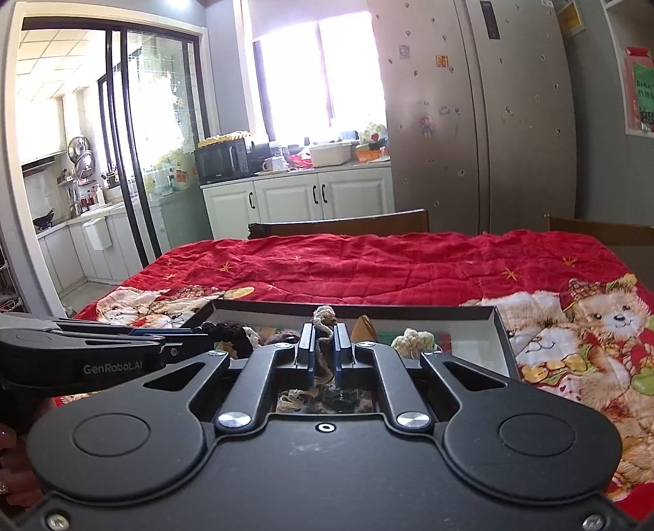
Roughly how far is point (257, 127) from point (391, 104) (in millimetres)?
1318

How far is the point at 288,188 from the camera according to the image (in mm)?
1860

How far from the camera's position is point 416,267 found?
443 millimetres

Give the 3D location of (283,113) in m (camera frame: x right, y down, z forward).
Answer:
(-0.320, -1.106, 2.148)

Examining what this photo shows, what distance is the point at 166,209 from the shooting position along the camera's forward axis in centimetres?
193.7

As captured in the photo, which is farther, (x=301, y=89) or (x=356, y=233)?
(x=301, y=89)

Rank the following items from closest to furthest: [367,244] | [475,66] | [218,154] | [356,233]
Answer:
[367,244]
[356,233]
[475,66]
[218,154]

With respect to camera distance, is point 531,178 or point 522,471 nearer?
point 522,471

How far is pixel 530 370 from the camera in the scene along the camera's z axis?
0.705 ft

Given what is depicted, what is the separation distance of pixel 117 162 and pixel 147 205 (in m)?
0.358

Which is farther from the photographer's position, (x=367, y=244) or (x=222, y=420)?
(x=367, y=244)

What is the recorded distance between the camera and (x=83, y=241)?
257.0 cm

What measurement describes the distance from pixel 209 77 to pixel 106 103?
6.122ft

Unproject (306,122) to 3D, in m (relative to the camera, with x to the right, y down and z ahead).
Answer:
(-0.140, -1.011, 2.128)

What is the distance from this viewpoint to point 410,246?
50.7cm

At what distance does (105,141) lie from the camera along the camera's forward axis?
110.92 inches

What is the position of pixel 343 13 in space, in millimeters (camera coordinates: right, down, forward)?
(130, -1751, 1665)

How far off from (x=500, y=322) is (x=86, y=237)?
3565 mm

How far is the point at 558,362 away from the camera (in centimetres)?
20.8

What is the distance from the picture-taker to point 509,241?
46.7 cm

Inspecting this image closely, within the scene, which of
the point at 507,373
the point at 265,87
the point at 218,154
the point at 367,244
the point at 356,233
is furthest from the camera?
the point at 265,87

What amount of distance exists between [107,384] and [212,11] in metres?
2.897

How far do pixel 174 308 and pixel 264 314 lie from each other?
0.604 ft
